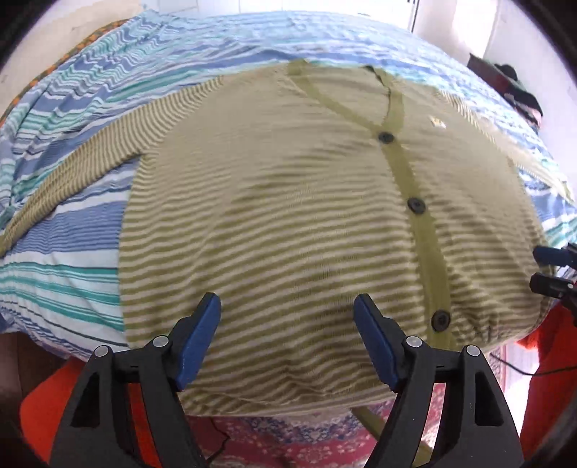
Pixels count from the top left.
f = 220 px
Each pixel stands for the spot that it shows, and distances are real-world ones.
> How far do you reckon the spot at pixel (167, 316) is from the spot at pixel (245, 399)? Reply in plain English.
Just about 6.9 centimetres.
> Locate a green-and-cream striped cardigan and estimate the distance from the camera (cm). Not visible? Then just say "not visible".
(289, 216), 14.4 centimetres
